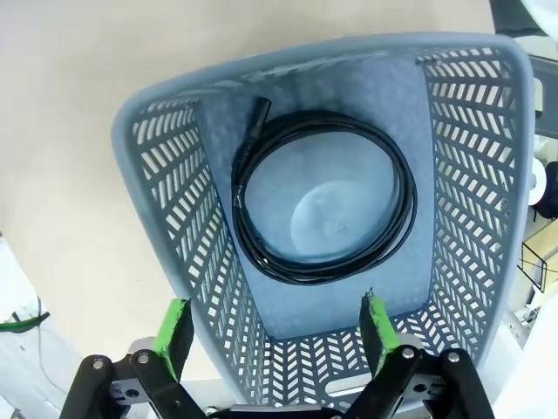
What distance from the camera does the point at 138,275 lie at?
317mm

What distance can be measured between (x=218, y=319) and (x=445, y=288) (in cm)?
23.2

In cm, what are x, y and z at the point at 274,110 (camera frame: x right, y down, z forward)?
(-0.4, -8.6, 24.4)

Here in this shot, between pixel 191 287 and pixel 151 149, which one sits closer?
pixel 151 149

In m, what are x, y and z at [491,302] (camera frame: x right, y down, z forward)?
(0.170, 0.069, 0.206)

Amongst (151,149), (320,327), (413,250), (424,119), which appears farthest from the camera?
(320,327)

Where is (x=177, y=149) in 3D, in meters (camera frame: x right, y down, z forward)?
(-0.067, -0.044, 0.196)

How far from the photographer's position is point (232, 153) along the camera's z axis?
258 millimetres

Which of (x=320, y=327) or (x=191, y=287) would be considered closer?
(x=191, y=287)

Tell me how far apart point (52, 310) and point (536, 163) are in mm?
1713

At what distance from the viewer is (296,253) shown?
1.001 feet

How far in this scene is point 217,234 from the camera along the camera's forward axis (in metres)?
0.251

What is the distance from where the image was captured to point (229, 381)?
8.40 inches

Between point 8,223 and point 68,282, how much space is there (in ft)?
0.361

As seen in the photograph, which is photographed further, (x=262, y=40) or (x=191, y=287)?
(x=262, y=40)

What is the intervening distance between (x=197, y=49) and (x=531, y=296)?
2.268 m

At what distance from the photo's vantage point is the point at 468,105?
185 millimetres

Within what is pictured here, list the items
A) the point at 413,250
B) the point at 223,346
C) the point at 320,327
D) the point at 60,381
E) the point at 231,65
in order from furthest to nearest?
the point at 60,381 → the point at 320,327 → the point at 413,250 → the point at 223,346 → the point at 231,65

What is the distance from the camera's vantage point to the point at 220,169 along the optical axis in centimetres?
26.3

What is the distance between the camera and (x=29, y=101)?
22.7cm

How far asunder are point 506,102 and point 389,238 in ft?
0.561

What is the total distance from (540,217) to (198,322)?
5.776 ft

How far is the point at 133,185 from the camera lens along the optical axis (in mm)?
142
